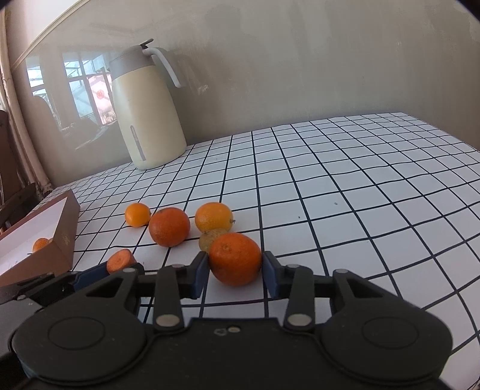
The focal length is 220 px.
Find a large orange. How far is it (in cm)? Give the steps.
Pixel: (212, 215)
Edges: (194, 218), (232, 215)
Span in pixels = sqrt((232 - 194)^2 + (218 - 215)^2) = 38 px
Real span: about 3.6 cm
Depth = focal length * real span / span in pixels = 220 * 3.6 / 38 = 20.8 cm
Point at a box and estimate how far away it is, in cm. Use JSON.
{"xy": [54, 260], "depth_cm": 20.4}
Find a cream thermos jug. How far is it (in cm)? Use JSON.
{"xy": [145, 111], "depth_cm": 39.6}
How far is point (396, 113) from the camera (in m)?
0.43
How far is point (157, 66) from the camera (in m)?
0.43
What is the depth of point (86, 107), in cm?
51.3
